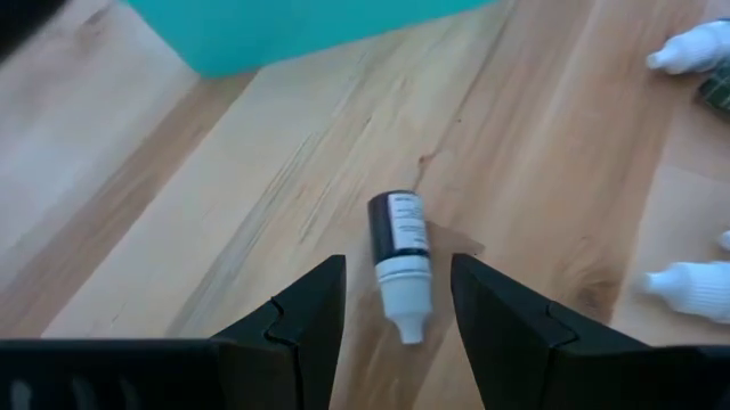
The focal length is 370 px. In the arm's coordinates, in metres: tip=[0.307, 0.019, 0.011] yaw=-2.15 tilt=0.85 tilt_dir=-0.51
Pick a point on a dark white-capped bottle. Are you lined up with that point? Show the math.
Dark white-capped bottle: at (400, 253)
Where the gripper would land if lowered straight down: (401, 276)
Error right in the image ~ 0.000 m
Error up in the image ~ 0.007 m
Image right, in the arm's axes = (cos(yaw), sin(yaw)) = (cos(-2.15), sin(-2.15)) = (-0.547, -0.837)
Image up, in the arm's axes = (-sin(yaw), cos(yaw)) = (0.837, -0.547)
Move = error right * image right + error up * image up = 0.000 * (-0.547, -0.837) + 0.007 * (0.837, -0.547) = (0.006, -0.004) m
New position = tip + move = (0.307, 0.019) + (0.006, -0.004) = (0.313, 0.015) m
Distance to move = sqrt(0.006**2 + (-0.004)**2) = 0.007 m
Lined up (within 0.02 m)? 0.007 < 0.02, so yes
